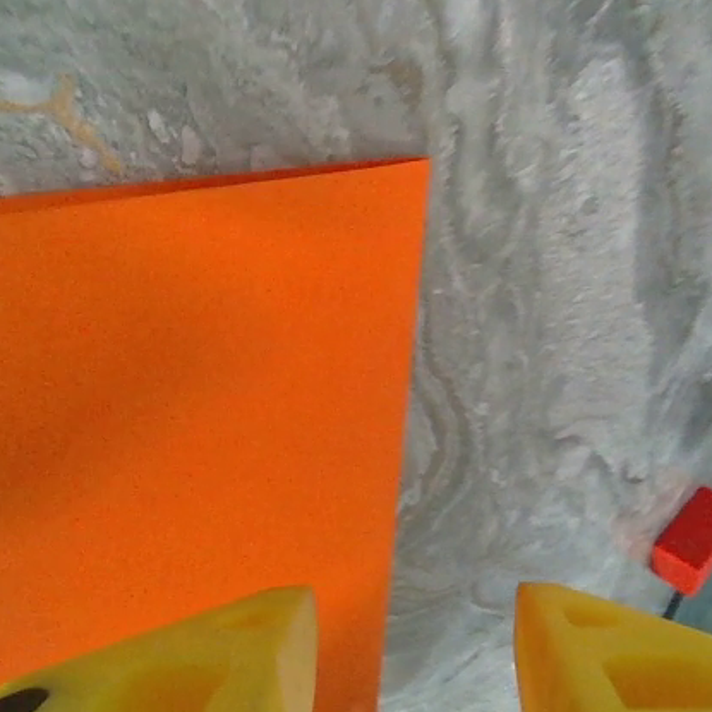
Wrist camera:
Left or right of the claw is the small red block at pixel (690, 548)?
Right.
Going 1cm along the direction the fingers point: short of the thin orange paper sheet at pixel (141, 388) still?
Yes.
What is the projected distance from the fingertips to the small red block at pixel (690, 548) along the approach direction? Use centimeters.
24.7cm.
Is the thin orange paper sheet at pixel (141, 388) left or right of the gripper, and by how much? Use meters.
0.044m left.
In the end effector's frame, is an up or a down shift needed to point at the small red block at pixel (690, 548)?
Down.
